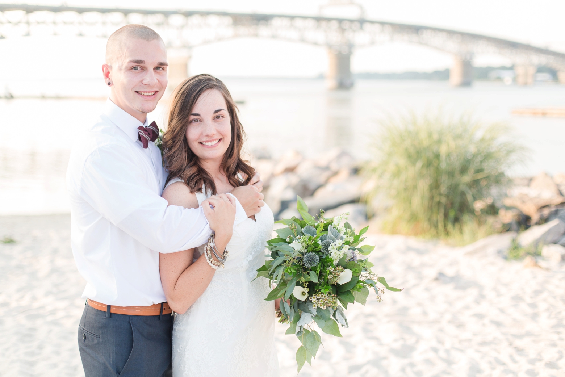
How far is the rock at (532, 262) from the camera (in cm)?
494.9
